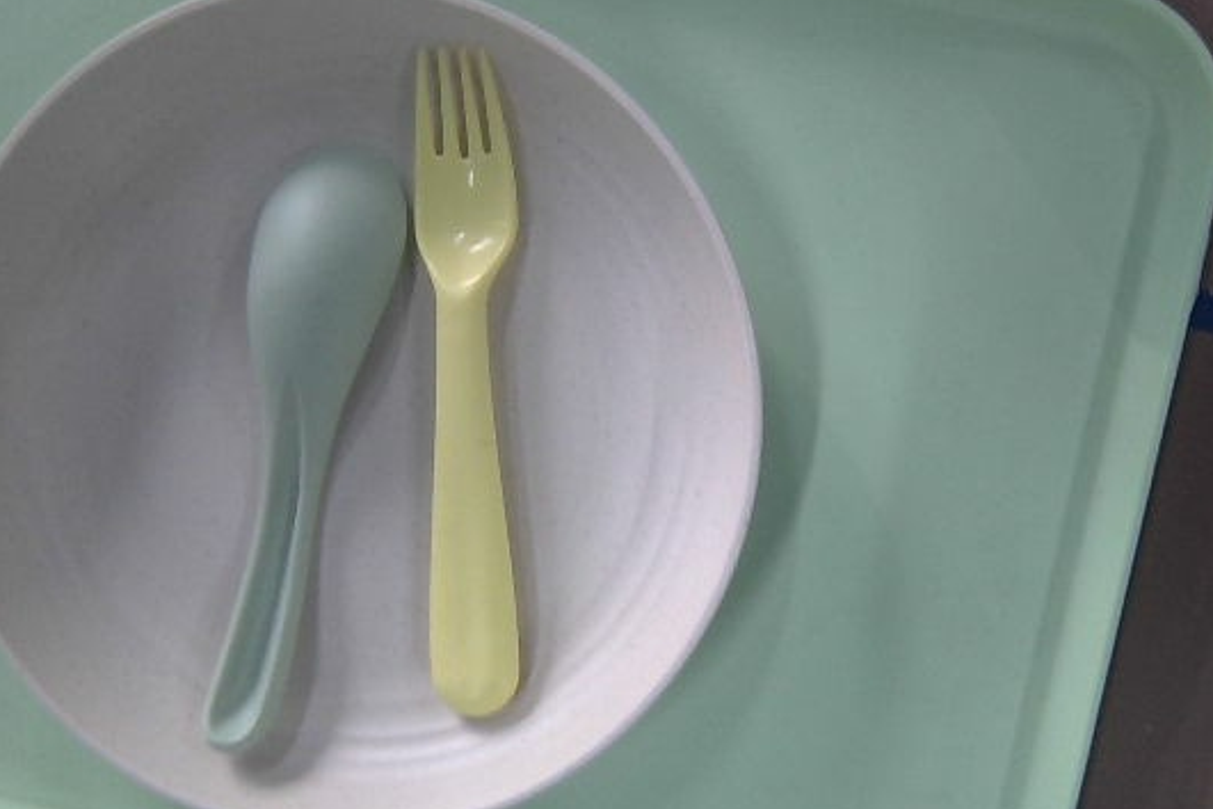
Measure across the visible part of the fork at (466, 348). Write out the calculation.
Real size ≈ 16.0 cm
Edge pixels: (465, 49), (468, 716)
Size in pixels = √((468 − 465)² + (716 − 49)²) = 667 px
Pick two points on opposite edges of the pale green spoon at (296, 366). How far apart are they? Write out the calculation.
Real size ≈ 14.7 cm
Edge pixels: (207, 726), (351, 150)
Size in pixels = √((351 − 207)² + (726 − 150)²) = 594 px
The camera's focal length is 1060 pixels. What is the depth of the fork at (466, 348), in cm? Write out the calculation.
Distance from the camera = focal length × real size ÷ size in pixels = 1060 × 16.0 ÷ 667 = 25.4 cm
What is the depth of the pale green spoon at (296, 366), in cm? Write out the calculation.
Distance from the camera = focal length × real size ÷ size in pixels = 1060 × 14.7 ÷ 594 = 26.2 cm
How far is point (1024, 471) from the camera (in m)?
0.265
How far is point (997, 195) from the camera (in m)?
0.262
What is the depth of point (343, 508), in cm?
27.0
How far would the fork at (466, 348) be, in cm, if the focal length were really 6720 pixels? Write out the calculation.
Distance from the camera = focal length × real size ÷ size in pixels = 6720 × 16.0 ÷ 667 = 161.2 cm
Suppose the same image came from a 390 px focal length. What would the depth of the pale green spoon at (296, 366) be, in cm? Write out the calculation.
Distance from the camera = focal length × real size ÷ size in pixels = 390 × 14.7 ÷ 594 = 9.7 cm
